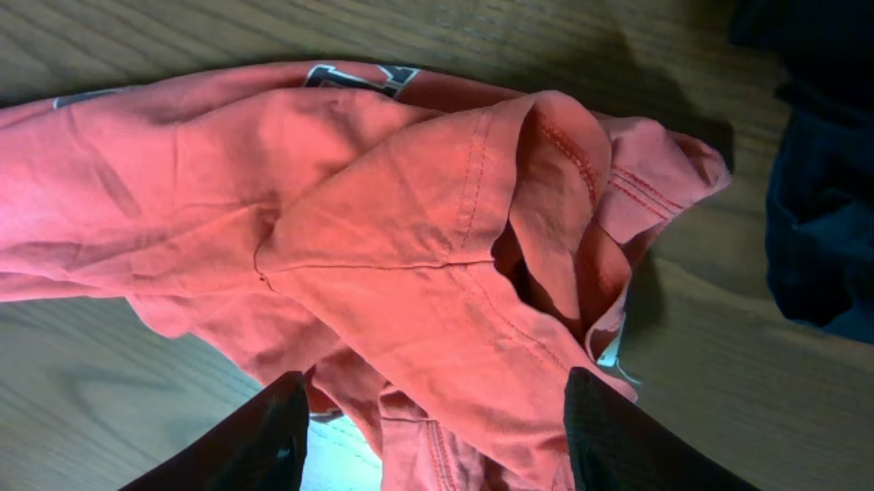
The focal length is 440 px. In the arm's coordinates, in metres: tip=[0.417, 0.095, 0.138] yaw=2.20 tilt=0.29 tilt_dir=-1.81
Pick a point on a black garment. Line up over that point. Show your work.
Black garment: pixel (817, 32)
Going straight down, the gripper lands at: (475, 283)
Error right in the image ≈ 0.113 m
Error up in the image ≈ 0.094 m
Image right, in the arm's axes = (cos(yaw), sin(yaw)) = (cos(2.20), sin(2.20)) = (-0.589, 0.808)
Image up, in the arm's axes = (-sin(yaw), cos(yaw)) = (-0.808, -0.589)
Move = error right · image right + error up · image up = 0.113 · (-0.589, 0.808) + 0.094 · (-0.808, -0.589) = (-0.143, 0.036) m
Target = tip + move = (0.417, 0.095) + (-0.143, 0.036) = (0.274, 0.131) m
Distance to move = √((-0.143)² + 0.036²) = 0.147 m
Lined up to begin with (within 0.02 m)? 0.147 ≥ 0.02, so no
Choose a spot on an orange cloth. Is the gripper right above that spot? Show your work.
Orange cloth: pixel (314, 220)
Going straight down, the gripper lands at: (475, 283)
Error right in the image ≈ -0.078 m
Error up in the image ≈ 0.021 m
Image right, in the arm's axes = (cos(yaw), sin(yaw)) = (cos(2.20), sin(2.20)) = (-0.589, 0.808)
Image up, in the arm's axes = (-sin(yaw), cos(yaw)) = (-0.808, -0.589)
Move = error right · image right + error up · image up = -0.078 · (-0.589, 0.808) + 0.021 · (-0.808, -0.589) = (0.029, -0.075) m
Target = tip + move = (0.417, 0.095) + (0.029, -0.075) = (0.446, 0.020) m
Distance to move = √(0.029² + (-0.075)²) = 0.080 m
Lined up (within 0.02 m)? 0.080 ≥ 0.02, so no
